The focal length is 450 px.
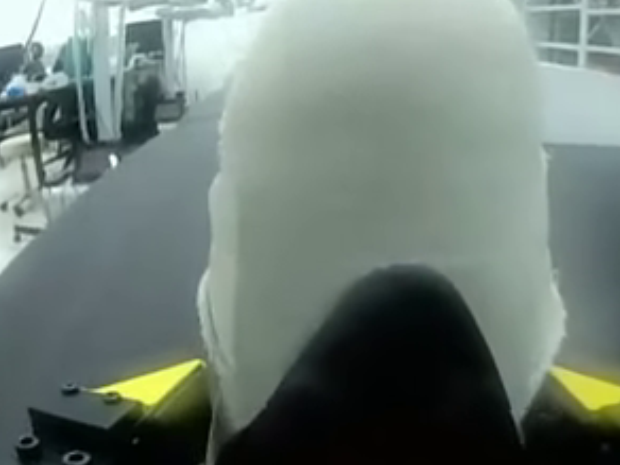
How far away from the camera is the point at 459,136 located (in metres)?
0.071

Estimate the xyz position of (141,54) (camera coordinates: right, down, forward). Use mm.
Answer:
(-1617, -1608, 3731)

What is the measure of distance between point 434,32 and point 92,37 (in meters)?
2.255

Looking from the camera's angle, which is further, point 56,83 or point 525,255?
point 56,83

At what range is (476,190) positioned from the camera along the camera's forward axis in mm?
72

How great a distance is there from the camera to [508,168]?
73 mm

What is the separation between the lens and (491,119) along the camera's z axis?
0.071 m

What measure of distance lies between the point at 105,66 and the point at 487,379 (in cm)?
231.3

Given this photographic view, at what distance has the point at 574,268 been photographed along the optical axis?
204mm

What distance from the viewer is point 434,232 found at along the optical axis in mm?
73

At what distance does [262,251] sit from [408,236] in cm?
2.6

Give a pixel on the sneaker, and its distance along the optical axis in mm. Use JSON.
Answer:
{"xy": [381, 166], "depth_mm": 72}

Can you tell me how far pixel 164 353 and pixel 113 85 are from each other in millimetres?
2248

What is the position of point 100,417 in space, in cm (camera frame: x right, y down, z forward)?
(-3.9, 3.4, 7.1)

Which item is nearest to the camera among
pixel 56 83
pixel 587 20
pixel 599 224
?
pixel 599 224

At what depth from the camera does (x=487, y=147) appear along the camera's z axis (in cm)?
7.2

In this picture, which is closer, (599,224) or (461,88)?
(461,88)

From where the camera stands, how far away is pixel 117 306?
192 millimetres
